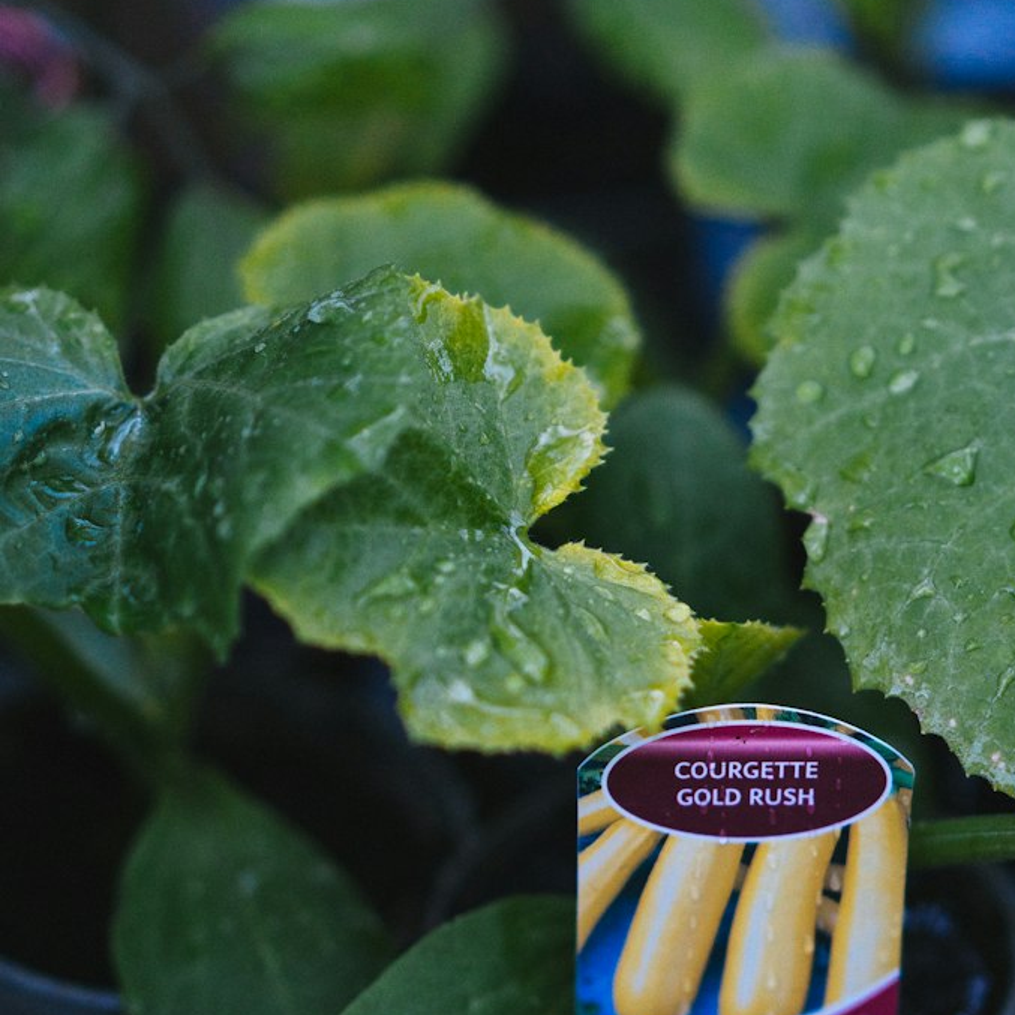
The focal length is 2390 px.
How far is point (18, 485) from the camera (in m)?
0.381
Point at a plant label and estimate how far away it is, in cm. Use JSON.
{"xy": [741, 919], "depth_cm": 39.9}
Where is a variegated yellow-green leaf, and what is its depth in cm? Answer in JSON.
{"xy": [458, 266], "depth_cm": 47.3}
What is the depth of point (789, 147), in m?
0.578
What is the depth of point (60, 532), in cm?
37.5
